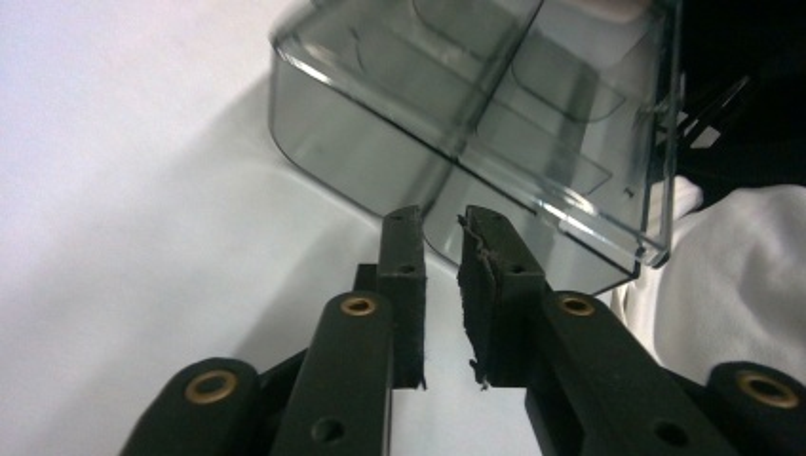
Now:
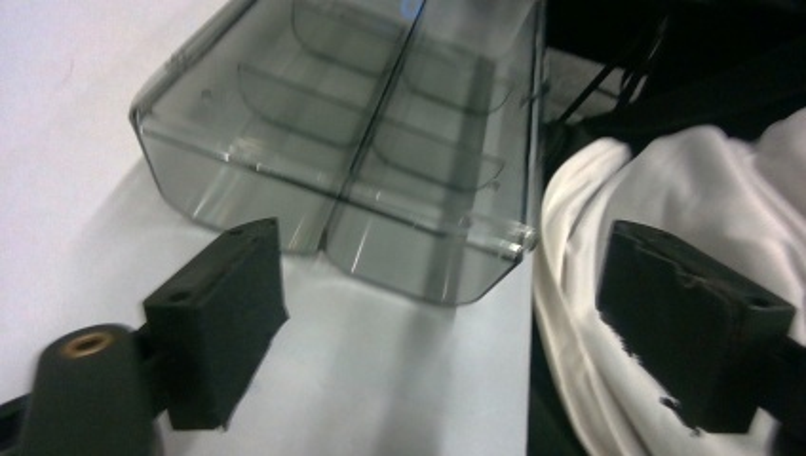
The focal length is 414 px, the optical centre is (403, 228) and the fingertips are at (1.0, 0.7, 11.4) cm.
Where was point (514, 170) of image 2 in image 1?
[626, 183]
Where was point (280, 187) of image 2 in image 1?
[390, 135]
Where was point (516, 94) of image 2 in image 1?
[628, 107]
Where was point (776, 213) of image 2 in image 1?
out of view
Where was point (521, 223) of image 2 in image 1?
[641, 236]
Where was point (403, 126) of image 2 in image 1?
[511, 109]
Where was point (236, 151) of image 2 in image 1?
[360, 90]
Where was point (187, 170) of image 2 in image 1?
[305, 102]
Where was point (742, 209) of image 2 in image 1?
out of view
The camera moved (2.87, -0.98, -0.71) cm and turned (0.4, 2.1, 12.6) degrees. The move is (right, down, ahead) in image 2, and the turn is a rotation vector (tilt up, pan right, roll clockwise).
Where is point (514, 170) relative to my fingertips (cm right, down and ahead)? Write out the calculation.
Match in image 1: (626, 183)
Lens distortion: small
Corrected for the turn = (626, 183) rotated by (-0.4, -2.1, -12.6) degrees = (592, 142)
Disparity in x = 592 - 514 = 78 px
Pixels from centre = 592 - 403 = 189 px
Depth = (focal length * move right - pixels from centre * move ahead) / disparity = (414 * 2.87 - 189 * (-0.71)) / 78 = (1188.18 - (-134.19)) / 78 = 1322.37 / 78 = 17.0 cm
Right of the camera = (x - centre x) * depth / focal length = (514 - 403) * 17.0 / 414 = 4.6 cm
Down from the camera = (y - centre y) * depth / focal length = (170 - 228) * 17.0 / 414 = -2.4 cm
From the fingertips = (right, down, depth) - fingertips = (4.6, -2.4, 17.0) - (1.0, 0.7, 11.4) = (3.6, -3.1, 5.6) cm
If I closed now, would that point be between the fingertips? no
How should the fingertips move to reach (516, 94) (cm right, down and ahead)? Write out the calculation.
Match in image 1: (628, 107)
Lens distortion: small
Corrected for the turn = (628, 107) rotated by (-0.4, -2.1, -12.6) degrees = (578, 69)
Disparity in x = 578 - 516 = 62 px
Pixels from centre = 578 - 403 = 175 px
Depth = (focal length * move right - pixels from centre * move ahead) / disparity = (414 * 2.87 - 175 * (-0.71)) / 62 = (1188.18 - (-124.25)) / 62 = 1312.43 / 62 = 21.2 cm
Right of the camera = (x - centre x) * depth / focal length = (516 - 403) * 21.2 / 414 = 5.8 cm
Down from the camera = (y - centre y) * depth / focal length = (94 - 228) * 21.2 / 414 = -6.9 cm
From the fingertips = (right, down, depth) - fingertips = (5.8, -6.9, 21.2) - (1.0, 0.7, 11.4) = (4.8, -7.6, 9.8) cm
If I closed now, would that point be between the fingertips? no
